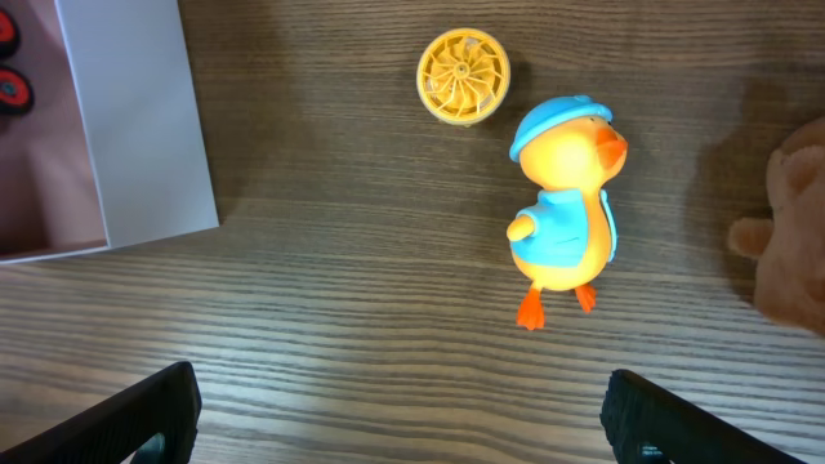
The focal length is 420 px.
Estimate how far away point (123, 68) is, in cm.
23.4
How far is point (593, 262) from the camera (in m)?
0.211
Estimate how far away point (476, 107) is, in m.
0.234
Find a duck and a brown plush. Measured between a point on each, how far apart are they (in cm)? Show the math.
Duck: pixel (569, 148), depth ≈ 20.5 cm
Brown plush: pixel (783, 242), depth ≈ 21.0 cm
Difference across the image ≈ 12.0 cm
Depth difference = 21.0 - 20.5 = 0.5 cm
Straight-line distance = √(difference across the image² + depth difference²) = √(12.0² + 0.5²) = 12.0 cm
